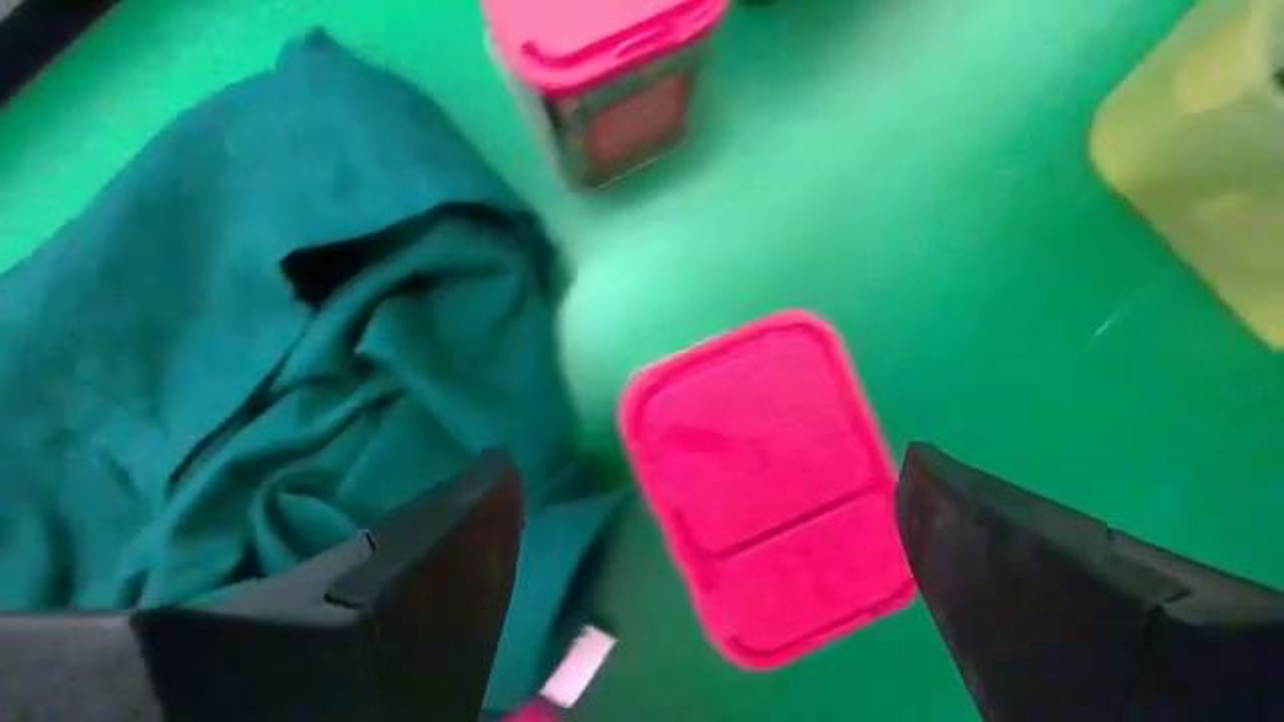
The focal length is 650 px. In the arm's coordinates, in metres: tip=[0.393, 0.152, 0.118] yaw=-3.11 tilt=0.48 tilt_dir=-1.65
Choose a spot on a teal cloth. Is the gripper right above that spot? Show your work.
Teal cloth: at (277, 319)
Spot straight below the gripper: (692, 476)
Gap right in the image ~ -0.104 m
Gap up in the image ~ 0.040 m
Image right, in the arm's axes = (cos(yaw), sin(yaw)) = (cos(-3.11), sin(-3.11)) = (-1.000, -0.032)
Image up, in the arm's axes = (-sin(yaw), cos(yaw)) = (0.032, -1.000)
Move = gap right * image right + gap up * image up = -0.104 * (-1.000, -0.032) + 0.040 * (0.032, -1.000) = (0.105, -0.037) m
Target = tip + move = (0.393, 0.152) + (0.105, -0.037) = (0.498, 0.115) m
Distance to move = sqrt(0.105**2 + (-0.037)**2) = 0.111 m
Lined up (within 0.02 m)? 0.111 >= 0.02, so no
